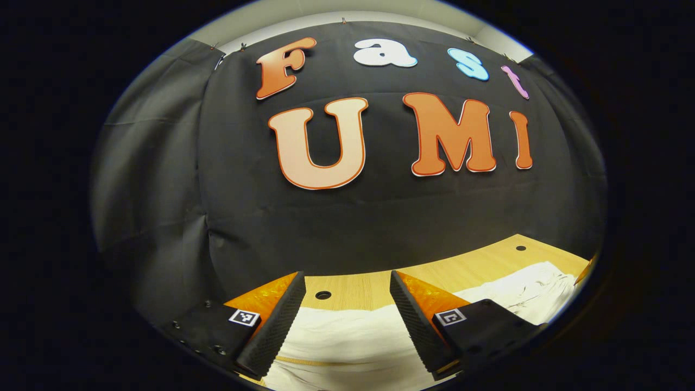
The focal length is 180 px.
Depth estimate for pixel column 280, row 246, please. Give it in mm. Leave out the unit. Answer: 620
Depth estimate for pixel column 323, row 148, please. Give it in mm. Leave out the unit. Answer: 517
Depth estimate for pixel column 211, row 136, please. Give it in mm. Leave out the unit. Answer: 461
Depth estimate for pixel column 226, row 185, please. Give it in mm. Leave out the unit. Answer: 517
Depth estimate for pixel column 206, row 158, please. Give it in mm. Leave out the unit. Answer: 468
